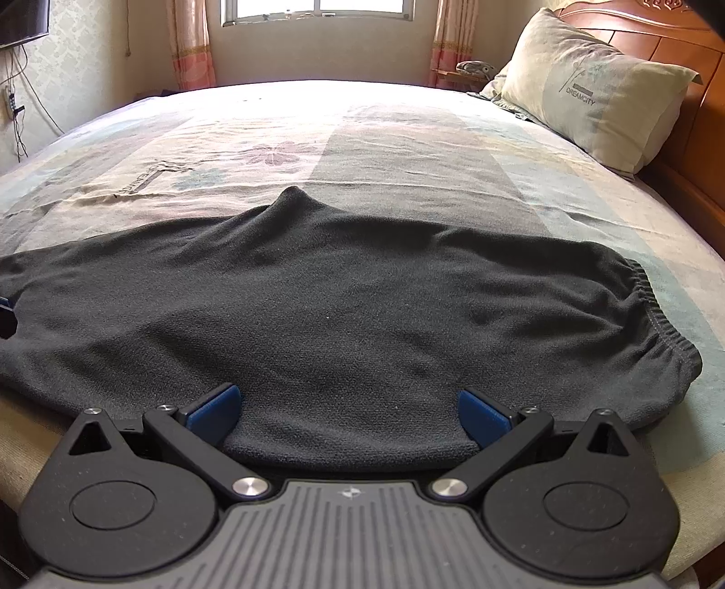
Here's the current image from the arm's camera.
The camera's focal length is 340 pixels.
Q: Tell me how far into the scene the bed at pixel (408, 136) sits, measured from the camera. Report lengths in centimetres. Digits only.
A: 46.4
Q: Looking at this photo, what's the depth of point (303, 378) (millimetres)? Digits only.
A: 154
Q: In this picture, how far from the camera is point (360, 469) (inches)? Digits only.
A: 4.7
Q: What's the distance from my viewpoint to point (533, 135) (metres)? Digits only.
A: 0.616
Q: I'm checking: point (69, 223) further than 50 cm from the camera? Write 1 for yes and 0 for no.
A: 0
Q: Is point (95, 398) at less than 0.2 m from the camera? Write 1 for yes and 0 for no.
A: 1
